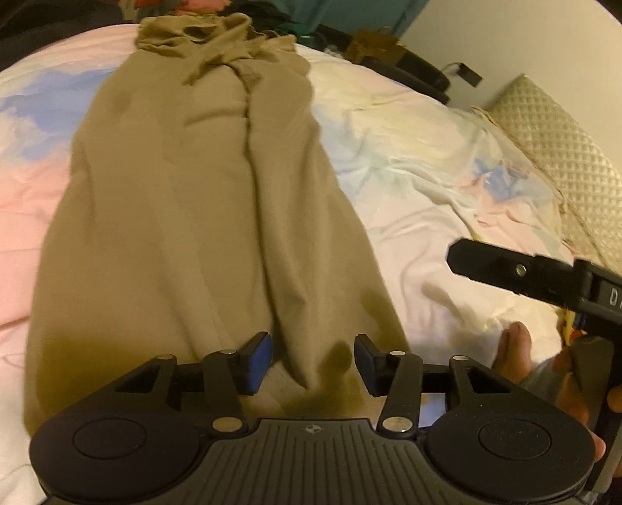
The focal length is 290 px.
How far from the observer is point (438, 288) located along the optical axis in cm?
27.0

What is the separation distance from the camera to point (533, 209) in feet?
2.089

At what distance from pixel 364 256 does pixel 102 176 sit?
199 mm

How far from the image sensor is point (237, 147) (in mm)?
234

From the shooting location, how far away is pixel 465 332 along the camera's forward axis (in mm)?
263

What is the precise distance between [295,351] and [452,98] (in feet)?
6.146

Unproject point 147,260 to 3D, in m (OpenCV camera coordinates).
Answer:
(-0.094, -0.007, 0.146)

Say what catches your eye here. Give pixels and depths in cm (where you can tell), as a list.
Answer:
- bed (420,187): 37.4 cm
- quilted headboard (560,136)

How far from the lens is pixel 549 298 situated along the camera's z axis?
106 millimetres

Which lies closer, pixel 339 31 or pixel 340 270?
pixel 340 270

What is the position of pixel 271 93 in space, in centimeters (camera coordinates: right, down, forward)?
(-5.1, -21.4, 30.0)

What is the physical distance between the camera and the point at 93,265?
5.15 inches

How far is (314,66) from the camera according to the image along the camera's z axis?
470 millimetres

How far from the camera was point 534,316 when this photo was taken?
0.362m

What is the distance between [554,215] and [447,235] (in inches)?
32.27

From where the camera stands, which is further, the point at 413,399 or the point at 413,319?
the point at 413,319

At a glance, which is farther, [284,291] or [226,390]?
[284,291]

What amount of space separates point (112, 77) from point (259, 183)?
9.33 inches
